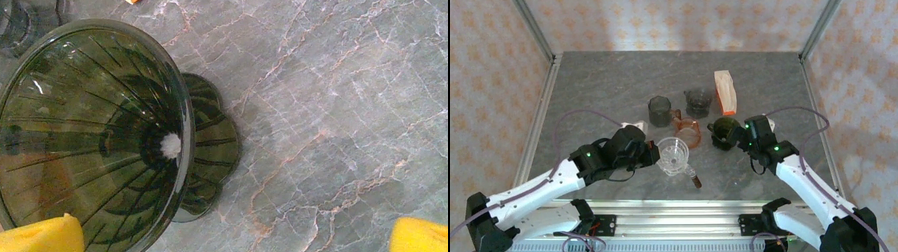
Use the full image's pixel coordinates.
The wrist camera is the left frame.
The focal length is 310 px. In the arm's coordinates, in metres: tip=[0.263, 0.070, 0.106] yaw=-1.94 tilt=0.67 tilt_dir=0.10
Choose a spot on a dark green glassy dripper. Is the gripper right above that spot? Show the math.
Dark green glassy dripper: at (89, 143)
Spot straight below the gripper: (290, 195)
Gap right in the picture ≈ -0.103 m
Gap up in the picture ≈ 0.031 m
Picture right, in the arm's axes = (cos(yaw), sin(yaw)) = (cos(-1.94), sin(-1.94)) = (-0.361, -0.933)
Picture up, in the arm's axes = (-sin(yaw), cos(yaw)) = (0.933, -0.361)
Move = gap right × picture right + gap up × picture up = -0.103 × (-0.361, -0.933) + 0.031 × (0.933, -0.361) = (0.066, 0.085) m
Goal = tip + move = (0.263, 0.070) + (0.066, 0.085) = (0.329, 0.155) m
Length of the move = √(0.066² + 0.085²) = 0.108 m
Lined up (within 0.02 m)? 0.108 ≥ 0.02, so no
